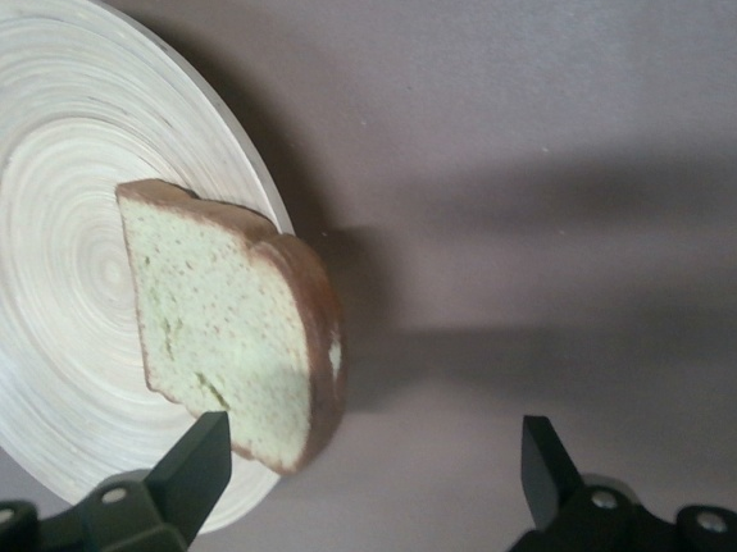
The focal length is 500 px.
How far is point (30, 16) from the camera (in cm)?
22.8
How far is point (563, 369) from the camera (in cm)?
22.2
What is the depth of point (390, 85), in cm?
21.6
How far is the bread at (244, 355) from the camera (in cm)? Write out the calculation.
True size ~ 11.5 cm
Edge pixels: (220, 201), (262, 463)
Apparent size = sqrt((262 - 220)**2 + (463 - 201)**2) = 265 px
Distance = focal length * true size / apparent size = 500 * 11.5 / 265 = 21.7 cm
